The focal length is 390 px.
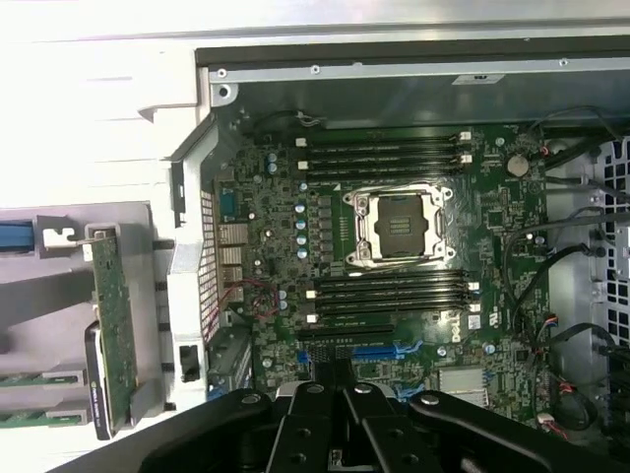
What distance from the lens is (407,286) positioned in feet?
1.180

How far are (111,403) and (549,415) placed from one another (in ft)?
1.290

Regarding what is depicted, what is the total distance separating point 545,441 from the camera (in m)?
0.081

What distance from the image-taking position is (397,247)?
35.8 centimetres

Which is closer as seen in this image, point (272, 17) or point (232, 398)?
point (232, 398)

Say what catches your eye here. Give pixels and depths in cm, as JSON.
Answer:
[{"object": "open processor socket", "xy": [399, 226], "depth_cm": 35.7}]

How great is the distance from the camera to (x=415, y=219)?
358mm

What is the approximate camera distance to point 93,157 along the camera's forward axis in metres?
0.369

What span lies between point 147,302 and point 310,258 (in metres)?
0.163

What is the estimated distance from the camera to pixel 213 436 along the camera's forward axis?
87mm

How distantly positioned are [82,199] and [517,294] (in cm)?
42.5

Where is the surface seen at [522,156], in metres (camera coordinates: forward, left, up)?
(0.356, -0.193, 0.079)

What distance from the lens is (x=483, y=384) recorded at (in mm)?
362

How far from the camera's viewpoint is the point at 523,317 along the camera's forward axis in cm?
35.9

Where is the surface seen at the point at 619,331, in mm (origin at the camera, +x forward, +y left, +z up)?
(353, -282, -83)

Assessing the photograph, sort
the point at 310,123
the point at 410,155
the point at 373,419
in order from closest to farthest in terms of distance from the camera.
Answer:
the point at 373,419, the point at 310,123, the point at 410,155

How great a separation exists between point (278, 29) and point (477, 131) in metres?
0.213
